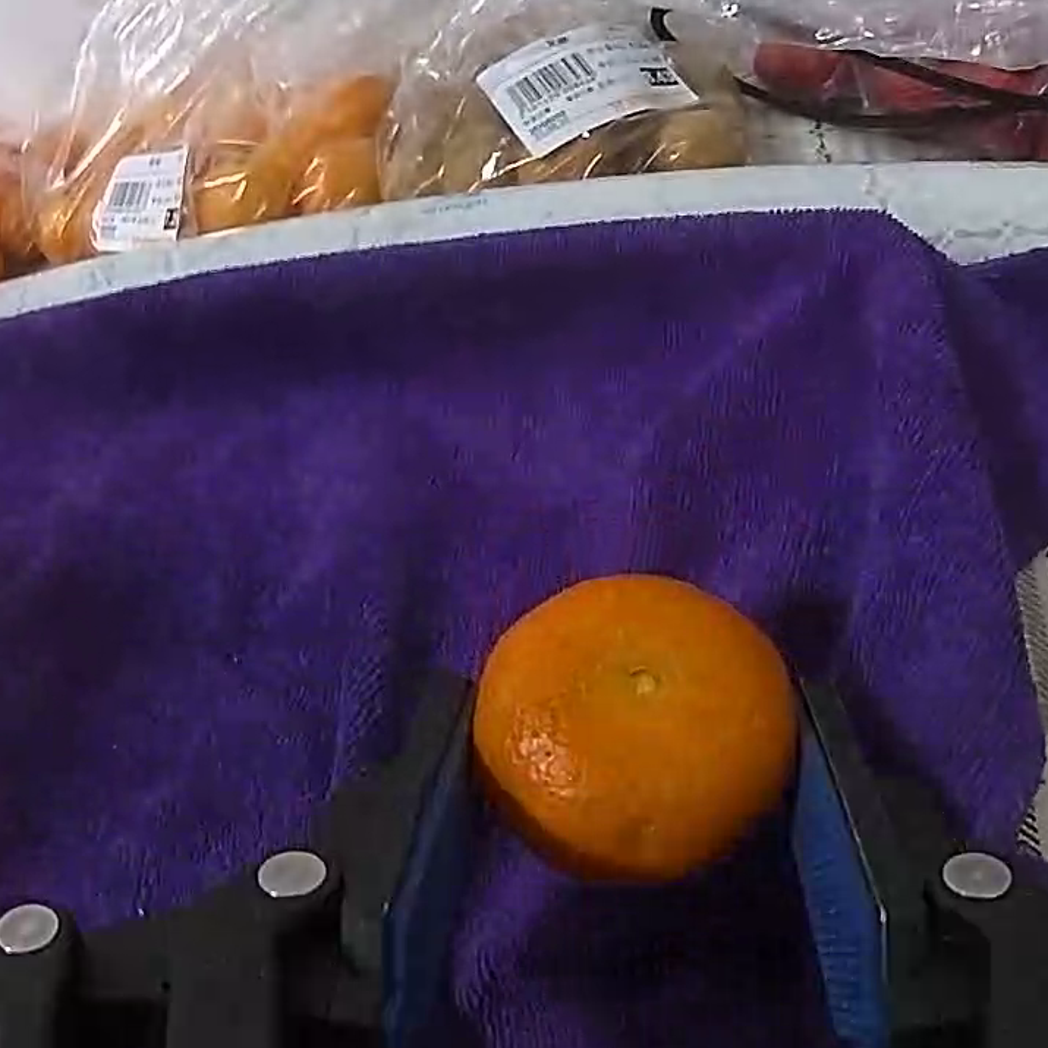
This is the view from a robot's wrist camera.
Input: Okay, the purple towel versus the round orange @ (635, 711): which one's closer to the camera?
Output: The round orange.
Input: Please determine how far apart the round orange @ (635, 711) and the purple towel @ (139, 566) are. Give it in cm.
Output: About 14 cm.
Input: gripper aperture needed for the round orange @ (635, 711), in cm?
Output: About 4 cm.
